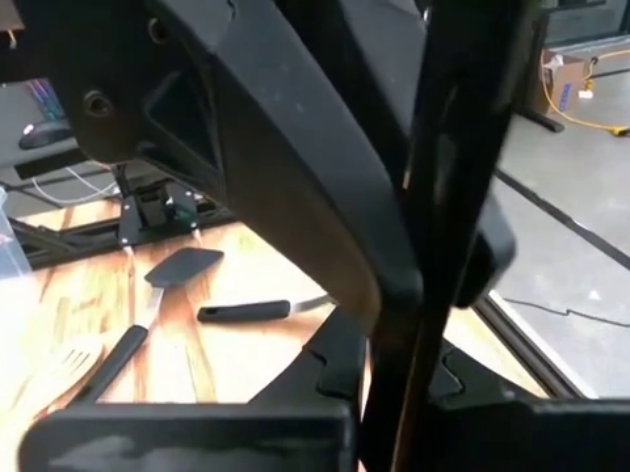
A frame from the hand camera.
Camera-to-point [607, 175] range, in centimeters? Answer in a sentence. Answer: Relative to the camera, point [607, 175] sits at a depth of 253 cm.
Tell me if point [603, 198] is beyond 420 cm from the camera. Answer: nope
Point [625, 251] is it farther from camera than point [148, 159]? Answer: yep
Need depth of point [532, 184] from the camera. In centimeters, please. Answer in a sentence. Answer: Looking through the camera, point [532, 184] is about 252 cm away.
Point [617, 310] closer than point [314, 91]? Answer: nope
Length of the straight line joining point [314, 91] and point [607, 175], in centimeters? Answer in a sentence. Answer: A straight line from point [314, 91] to point [607, 175] would be 308 cm long.
